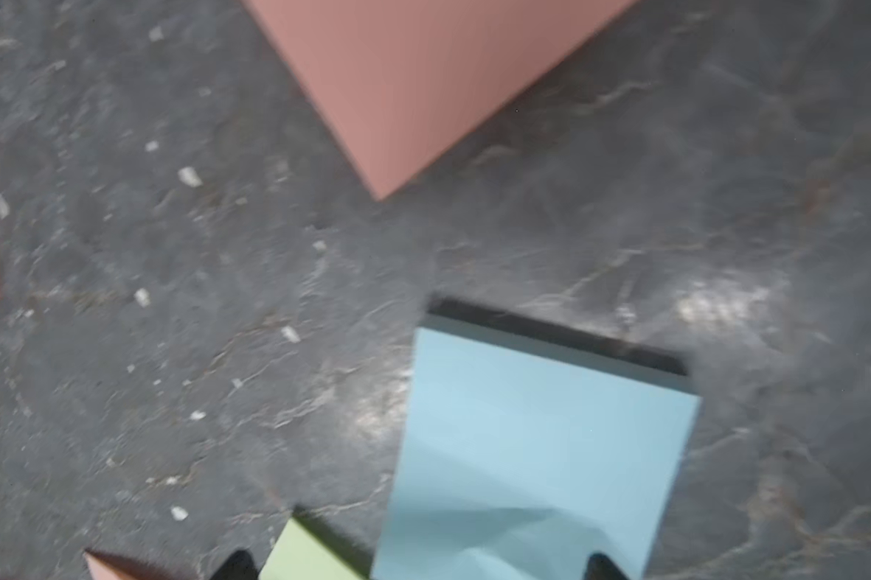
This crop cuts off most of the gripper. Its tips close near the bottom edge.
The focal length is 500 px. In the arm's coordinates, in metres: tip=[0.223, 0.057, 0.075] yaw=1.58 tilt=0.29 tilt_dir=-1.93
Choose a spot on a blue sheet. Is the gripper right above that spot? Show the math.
Blue sheet: at (548, 433)
Spot straight below the gripper: (484, 398)
Offset right in the picture ≈ 0.020 m
Offset up in the picture ≈ -0.008 m
Picture right, in the arm's axes = (cos(yaw), sin(yaw)) = (cos(1.58), sin(1.58)) = (-0.009, 1.000)
Picture up, in the arm's axes = (-sin(yaw), cos(yaw)) = (-1.000, -0.009)
Move = offset right * picture right + offset up * picture up = 0.020 * (-0.009, 1.000) + (-0.008) * (-1.000, -0.009) = (0.008, 0.020) m
Goal = tip + move = (0.223, 0.057) + (0.008, 0.020) = (0.231, 0.077) m
Distance to move = sqrt(0.008^2 + 0.020^2) = 0.022 m
Lined up (within 0.02 m)? 0.022 >= 0.02, so no
